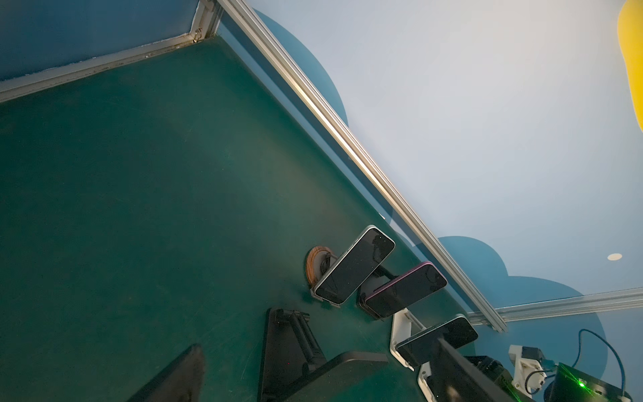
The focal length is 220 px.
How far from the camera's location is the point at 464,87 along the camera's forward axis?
1.370ft

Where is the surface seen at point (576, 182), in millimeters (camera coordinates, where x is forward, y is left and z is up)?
(468, -539, 59)

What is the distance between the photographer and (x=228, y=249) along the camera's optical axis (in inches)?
12.29

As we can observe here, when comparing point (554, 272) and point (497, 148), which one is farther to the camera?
point (554, 272)

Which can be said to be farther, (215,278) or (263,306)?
(263,306)

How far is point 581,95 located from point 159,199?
2.206ft

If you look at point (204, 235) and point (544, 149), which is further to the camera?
point (544, 149)

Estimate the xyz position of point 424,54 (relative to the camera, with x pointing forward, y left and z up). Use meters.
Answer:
(0.403, -0.191, 0.264)

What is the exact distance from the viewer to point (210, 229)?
30.5 centimetres

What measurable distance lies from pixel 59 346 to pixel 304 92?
0.47 m

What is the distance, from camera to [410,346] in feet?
1.45

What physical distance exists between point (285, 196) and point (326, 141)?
0.20m

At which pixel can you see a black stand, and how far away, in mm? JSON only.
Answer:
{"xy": [288, 348], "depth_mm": 315}

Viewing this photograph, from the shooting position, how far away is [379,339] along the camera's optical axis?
0.45m

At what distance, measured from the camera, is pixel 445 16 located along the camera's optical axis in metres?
0.36

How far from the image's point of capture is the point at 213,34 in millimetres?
462

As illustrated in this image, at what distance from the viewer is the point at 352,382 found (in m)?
0.24

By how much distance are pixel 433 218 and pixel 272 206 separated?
0.46 meters
